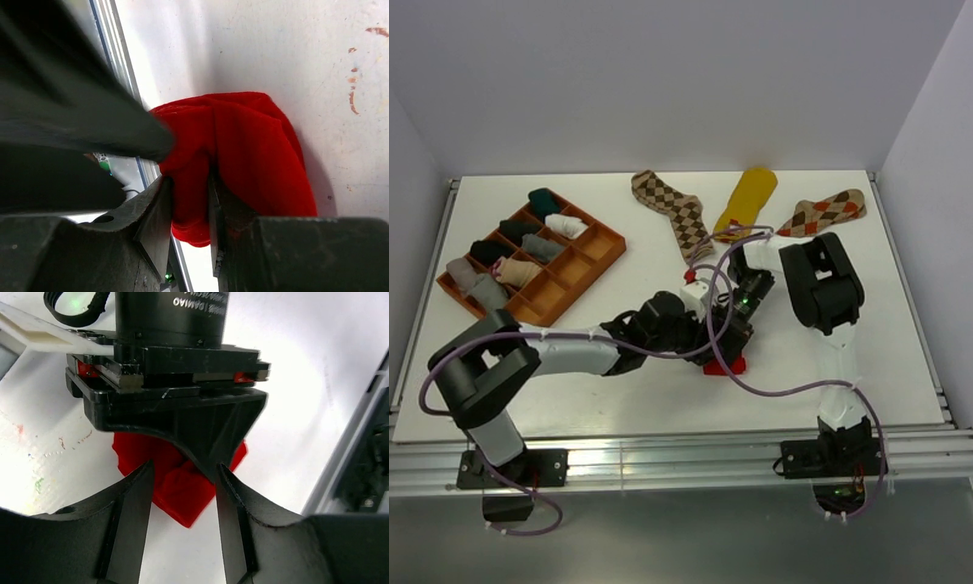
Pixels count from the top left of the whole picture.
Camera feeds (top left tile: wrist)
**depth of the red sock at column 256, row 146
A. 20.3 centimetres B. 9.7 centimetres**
B

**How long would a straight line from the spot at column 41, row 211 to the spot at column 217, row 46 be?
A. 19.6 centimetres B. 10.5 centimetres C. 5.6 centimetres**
B

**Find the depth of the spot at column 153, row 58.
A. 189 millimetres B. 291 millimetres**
A

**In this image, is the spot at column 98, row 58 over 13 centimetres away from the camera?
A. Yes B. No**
B

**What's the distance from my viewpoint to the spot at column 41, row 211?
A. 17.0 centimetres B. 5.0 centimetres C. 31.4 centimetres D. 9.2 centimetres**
D

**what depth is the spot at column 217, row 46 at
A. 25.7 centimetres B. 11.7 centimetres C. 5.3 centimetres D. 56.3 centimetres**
B

